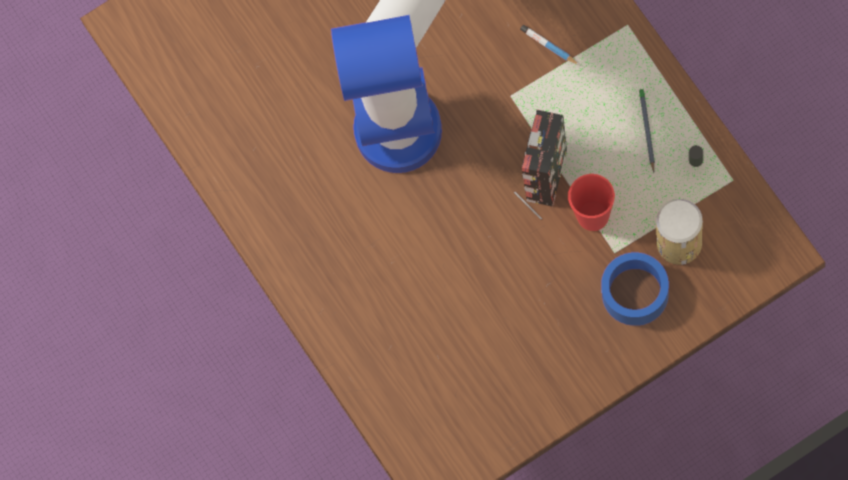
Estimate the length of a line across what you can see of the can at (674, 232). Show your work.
Real span ≈ 6.3 cm
Edges: (657, 232), (701, 232)
Apparent span = 701 - 657 = 44 px
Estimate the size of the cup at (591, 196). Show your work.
Real span ≈ 8.5 cm
Edges: (591, 174), (591, 230)
Apparent span = 230 - 174 = 56 px
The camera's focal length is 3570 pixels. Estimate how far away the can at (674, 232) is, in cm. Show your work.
Distance from the camera = focal length * real span / apparent span = 3570 * 6.3 / 44 = 511.2 cm
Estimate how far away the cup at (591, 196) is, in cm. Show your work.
Distance from the camera = focal length * real span / apparent span = 3570 * 8.5 / 56 = 541.9 cm
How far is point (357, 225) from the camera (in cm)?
529.9
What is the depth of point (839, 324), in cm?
587.3
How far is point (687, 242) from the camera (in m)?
5.140
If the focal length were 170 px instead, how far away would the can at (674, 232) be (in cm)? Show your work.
Distance from the camera = focal length * real span / apparent span = 170 * 6.3 / 44 = 24.3 cm
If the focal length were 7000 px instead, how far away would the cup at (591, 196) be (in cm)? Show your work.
Distance from the camera = focal length * real span / apparent span = 7000 * 8.5 / 56 = 1062.5 cm
